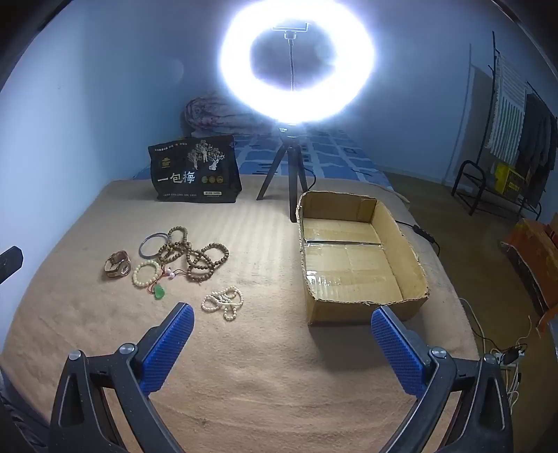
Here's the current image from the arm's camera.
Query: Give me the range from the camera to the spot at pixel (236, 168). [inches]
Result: 18.6 inches.
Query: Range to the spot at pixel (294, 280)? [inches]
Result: 13.0 inches.
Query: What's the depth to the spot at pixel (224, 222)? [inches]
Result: 17.5 inches.
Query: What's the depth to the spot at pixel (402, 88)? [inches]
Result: 46.3 inches.
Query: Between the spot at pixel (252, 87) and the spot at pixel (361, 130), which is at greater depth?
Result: The spot at pixel (361, 130).
